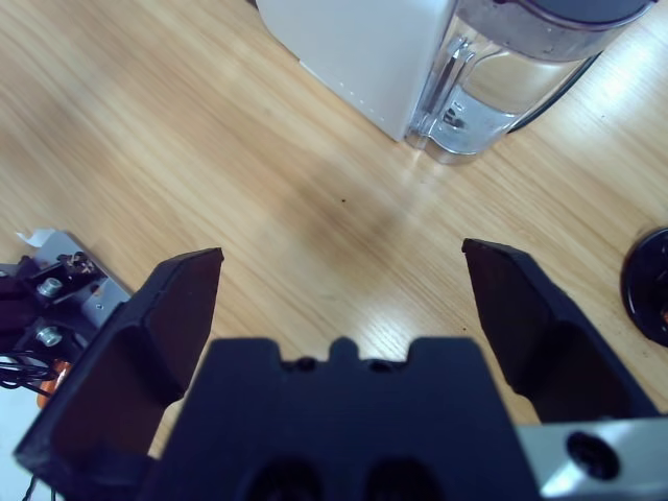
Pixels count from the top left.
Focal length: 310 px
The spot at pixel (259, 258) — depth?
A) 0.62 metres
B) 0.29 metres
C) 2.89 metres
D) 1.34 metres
B

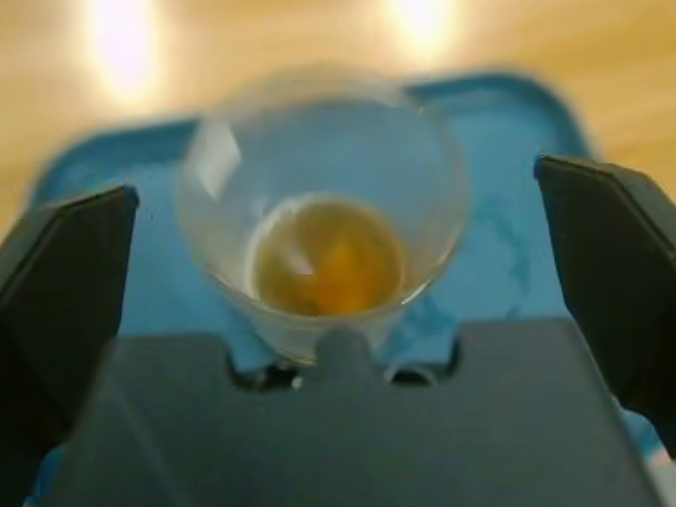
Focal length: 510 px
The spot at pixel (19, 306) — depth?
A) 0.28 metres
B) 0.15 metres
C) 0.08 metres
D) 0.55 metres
C

